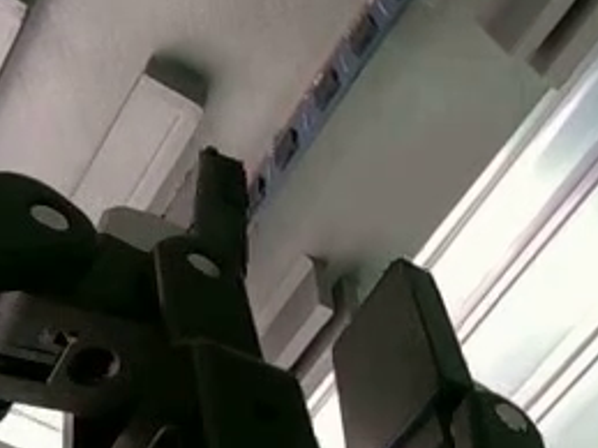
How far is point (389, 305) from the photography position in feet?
0.477

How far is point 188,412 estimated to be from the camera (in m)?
0.089

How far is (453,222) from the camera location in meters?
0.260

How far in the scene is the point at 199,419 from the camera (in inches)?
3.38

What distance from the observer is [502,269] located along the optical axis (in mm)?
268

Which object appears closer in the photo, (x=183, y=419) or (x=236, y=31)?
(x=183, y=419)

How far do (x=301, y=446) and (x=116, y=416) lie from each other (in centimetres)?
2.9

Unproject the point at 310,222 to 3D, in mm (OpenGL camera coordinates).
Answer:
(3, 0, -251)

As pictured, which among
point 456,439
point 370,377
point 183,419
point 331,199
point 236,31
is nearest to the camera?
point 183,419

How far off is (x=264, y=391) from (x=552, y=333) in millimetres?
203

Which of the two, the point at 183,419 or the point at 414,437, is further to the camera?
the point at 414,437

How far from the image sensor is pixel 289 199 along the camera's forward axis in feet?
0.814

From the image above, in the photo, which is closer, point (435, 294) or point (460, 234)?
point (435, 294)

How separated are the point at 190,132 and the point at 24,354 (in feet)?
0.434

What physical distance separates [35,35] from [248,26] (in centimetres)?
5.2

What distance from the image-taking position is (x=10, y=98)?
0.761 ft

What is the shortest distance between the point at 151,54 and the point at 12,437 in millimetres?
139

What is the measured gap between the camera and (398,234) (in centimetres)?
25.5

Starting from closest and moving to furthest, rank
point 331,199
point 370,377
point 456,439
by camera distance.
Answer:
1. point 456,439
2. point 370,377
3. point 331,199

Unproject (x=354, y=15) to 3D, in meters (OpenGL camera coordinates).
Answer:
(0.013, 0.050, -0.227)

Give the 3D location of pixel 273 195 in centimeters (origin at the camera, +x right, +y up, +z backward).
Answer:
(-0.7, 0.7, -24.4)

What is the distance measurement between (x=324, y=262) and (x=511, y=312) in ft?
0.199

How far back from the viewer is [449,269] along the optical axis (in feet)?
0.877
